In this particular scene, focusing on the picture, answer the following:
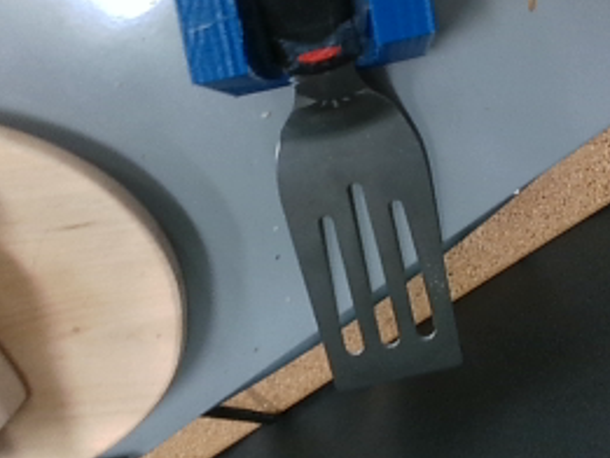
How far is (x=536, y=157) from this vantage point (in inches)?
7.80

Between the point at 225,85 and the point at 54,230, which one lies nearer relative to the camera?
the point at 225,85

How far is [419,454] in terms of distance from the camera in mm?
387

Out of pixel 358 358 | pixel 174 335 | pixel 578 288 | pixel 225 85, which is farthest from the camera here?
pixel 578 288

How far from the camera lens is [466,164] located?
20.0 centimetres

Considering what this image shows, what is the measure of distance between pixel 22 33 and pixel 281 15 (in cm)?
8.2

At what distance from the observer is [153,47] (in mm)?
191

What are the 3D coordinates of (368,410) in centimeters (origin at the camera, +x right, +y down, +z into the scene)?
(4.1, 11.7, 45.9)

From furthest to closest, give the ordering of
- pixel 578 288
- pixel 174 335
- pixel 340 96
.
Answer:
1. pixel 578 288
2. pixel 174 335
3. pixel 340 96

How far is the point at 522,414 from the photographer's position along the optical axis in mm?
357

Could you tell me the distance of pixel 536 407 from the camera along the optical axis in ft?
1.164

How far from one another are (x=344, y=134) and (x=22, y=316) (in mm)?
102

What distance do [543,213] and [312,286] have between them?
28.7 cm

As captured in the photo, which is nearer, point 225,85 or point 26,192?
point 225,85

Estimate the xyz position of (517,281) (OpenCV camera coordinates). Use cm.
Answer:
(13.7, 3.4, 45.5)

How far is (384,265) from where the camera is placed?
211 millimetres

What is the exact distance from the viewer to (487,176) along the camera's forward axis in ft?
0.658

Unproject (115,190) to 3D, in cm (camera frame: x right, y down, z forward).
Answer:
(-5.0, -1.0, 19.1)

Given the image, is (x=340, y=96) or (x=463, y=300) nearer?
(x=340, y=96)

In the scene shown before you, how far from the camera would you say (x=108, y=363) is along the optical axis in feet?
0.678

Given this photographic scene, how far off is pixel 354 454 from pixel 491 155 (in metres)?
0.283

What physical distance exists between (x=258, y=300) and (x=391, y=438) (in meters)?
0.233

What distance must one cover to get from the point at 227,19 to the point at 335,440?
1.198 ft
